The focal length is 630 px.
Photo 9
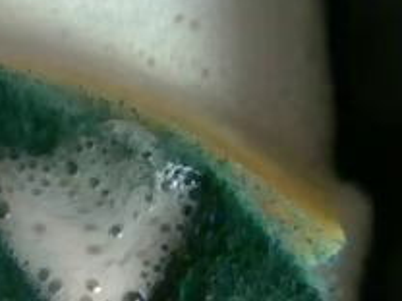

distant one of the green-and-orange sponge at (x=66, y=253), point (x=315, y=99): point (x=315, y=99)
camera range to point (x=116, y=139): 9.1 cm
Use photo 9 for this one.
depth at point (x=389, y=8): 10.6 cm
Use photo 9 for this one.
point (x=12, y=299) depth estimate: 8.7 cm
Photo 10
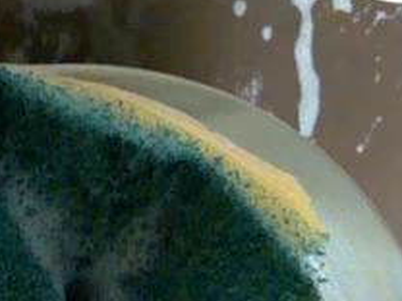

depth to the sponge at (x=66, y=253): 8.9 cm
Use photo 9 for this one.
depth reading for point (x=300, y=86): 11.1 cm
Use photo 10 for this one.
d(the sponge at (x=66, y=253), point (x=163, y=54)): 7.8 cm
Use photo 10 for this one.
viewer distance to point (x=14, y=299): 8.2 cm
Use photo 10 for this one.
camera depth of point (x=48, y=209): 8.7 cm
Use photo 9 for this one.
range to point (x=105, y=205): 9.1 cm
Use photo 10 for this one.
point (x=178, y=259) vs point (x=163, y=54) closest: point (x=178, y=259)
